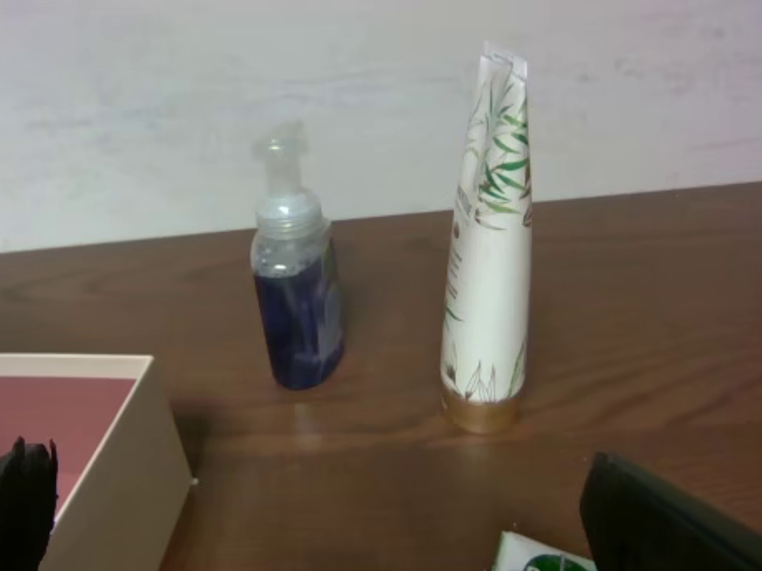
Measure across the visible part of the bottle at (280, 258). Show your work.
True size ≈ 5.3 cm
Opposite edges: (252, 263), (333, 251)
Size in the image = √((333 - 252)² + (263 - 251)²) = 82 px
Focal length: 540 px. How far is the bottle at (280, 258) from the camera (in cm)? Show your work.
Depth = focal length × true size / size in the image = 540 × 5.3 / 82 = 34.9 cm
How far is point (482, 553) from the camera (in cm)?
25.6
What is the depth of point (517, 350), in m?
0.29
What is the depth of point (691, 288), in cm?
42.6
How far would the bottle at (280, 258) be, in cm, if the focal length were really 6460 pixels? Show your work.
Depth = focal length × true size / size in the image = 6460 × 5.3 / 82 = 417.5 cm
